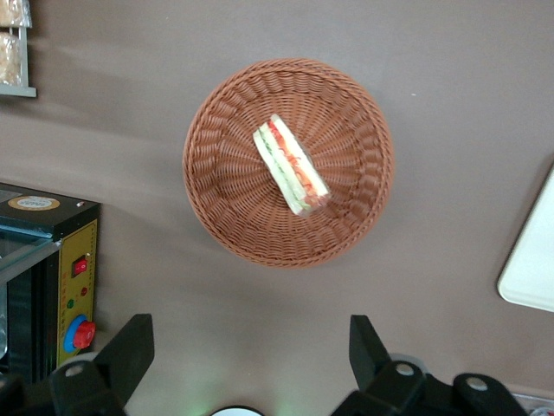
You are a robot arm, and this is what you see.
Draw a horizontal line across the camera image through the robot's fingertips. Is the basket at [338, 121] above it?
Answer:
yes
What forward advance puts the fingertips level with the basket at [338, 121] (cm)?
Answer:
~35 cm
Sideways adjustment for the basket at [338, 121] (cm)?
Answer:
10 cm right
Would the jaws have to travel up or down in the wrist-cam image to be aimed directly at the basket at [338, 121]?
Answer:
up
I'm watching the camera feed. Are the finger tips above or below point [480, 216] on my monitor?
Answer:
below
